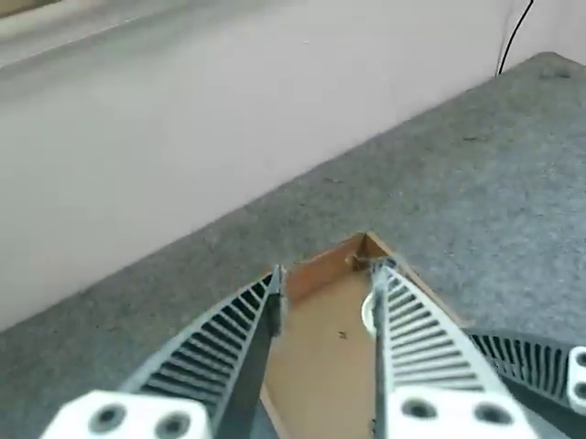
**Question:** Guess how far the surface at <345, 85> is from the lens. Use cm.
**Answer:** The depth is 52 centimetres.

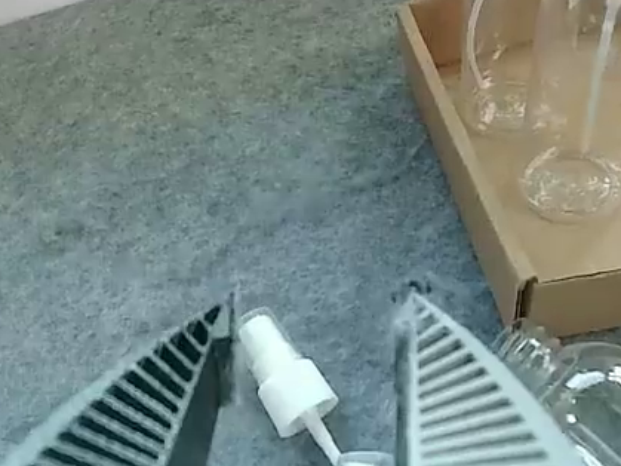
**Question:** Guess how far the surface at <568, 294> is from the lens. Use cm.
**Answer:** The depth is 21 centimetres.

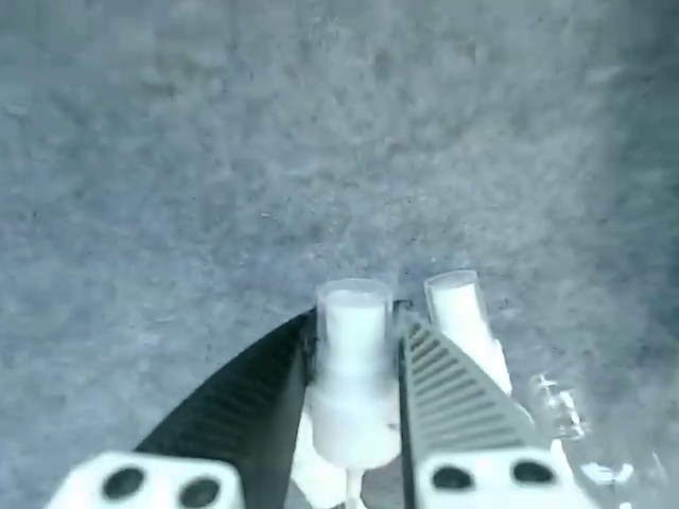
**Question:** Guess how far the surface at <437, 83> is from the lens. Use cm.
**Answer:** The depth is 15 centimetres.

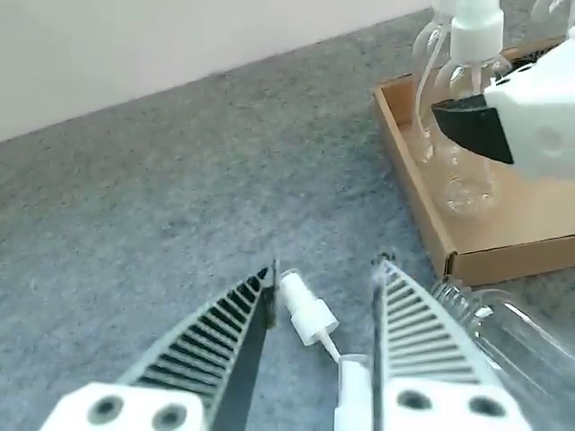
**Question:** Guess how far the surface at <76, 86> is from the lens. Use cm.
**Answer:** The depth is 43 centimetres.

